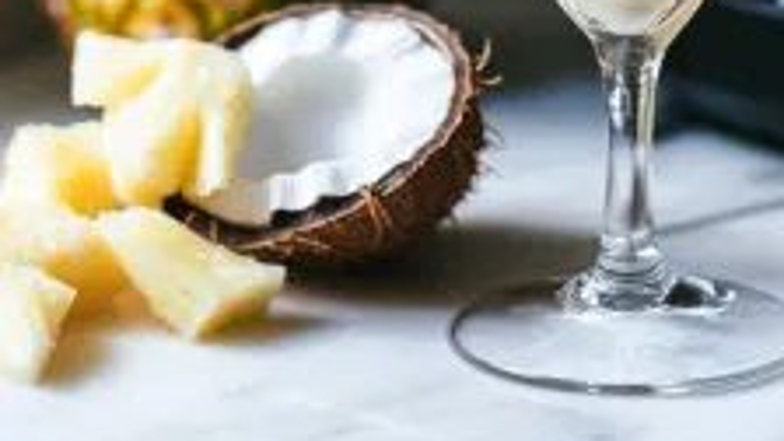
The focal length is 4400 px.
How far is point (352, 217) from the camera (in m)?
0.987
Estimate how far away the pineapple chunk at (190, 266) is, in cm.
95.0
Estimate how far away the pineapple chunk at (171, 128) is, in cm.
97.5
